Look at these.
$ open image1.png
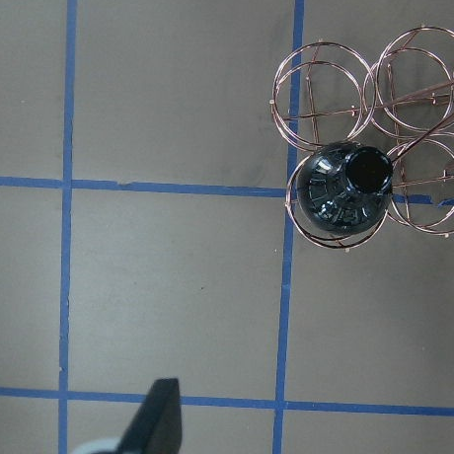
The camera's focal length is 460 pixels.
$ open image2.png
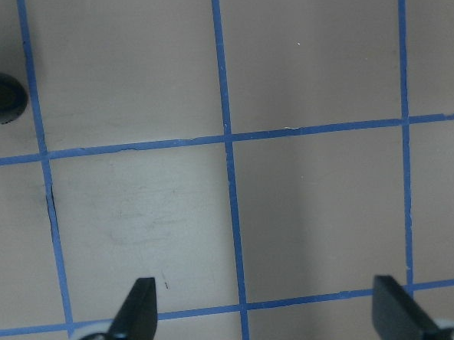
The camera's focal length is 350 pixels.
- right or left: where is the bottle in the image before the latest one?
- right
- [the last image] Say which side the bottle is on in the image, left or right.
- left
